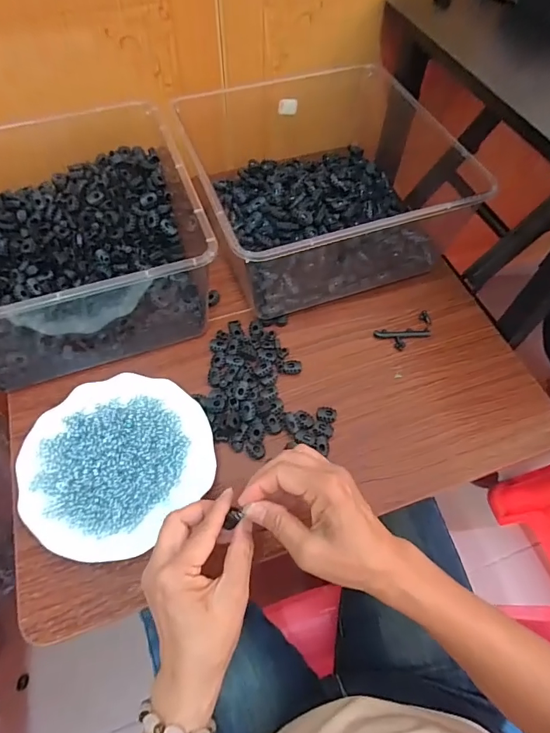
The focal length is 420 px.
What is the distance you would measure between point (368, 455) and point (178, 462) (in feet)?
0.65

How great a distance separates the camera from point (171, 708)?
0.954 feet

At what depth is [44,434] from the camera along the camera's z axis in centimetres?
43.3

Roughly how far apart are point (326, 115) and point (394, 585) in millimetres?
611

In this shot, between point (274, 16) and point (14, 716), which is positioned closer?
point (274, 16)

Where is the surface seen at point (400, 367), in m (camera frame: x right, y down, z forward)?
(0.149, 0.001, 0.505)

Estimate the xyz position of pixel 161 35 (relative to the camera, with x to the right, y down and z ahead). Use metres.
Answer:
(-0.134, -0.391, 0.501)

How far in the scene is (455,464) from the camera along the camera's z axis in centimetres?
44.2

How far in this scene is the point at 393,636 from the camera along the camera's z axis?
47.7 centimetres

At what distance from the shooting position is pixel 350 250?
0.53 meters

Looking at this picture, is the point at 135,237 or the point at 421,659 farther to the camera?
the point at 135,237

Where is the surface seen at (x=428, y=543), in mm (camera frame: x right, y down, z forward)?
(191, 220, 527)

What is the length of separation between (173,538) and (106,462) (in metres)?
0.12

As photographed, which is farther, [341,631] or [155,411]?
[341,631]

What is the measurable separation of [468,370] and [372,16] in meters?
0.48

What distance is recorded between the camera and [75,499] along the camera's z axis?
40.0cm

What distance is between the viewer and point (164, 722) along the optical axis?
0.29 meters

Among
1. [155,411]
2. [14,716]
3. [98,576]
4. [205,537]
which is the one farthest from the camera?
[14,716]

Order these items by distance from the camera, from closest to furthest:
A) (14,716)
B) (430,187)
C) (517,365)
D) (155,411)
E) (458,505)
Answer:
(155,411)
(517,365)
(430,187)
(14,716)
(458,505)

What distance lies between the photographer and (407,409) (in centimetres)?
47.7

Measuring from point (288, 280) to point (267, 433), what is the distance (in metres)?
0.19

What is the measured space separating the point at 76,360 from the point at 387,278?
1.293 feet

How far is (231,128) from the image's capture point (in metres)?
0.62
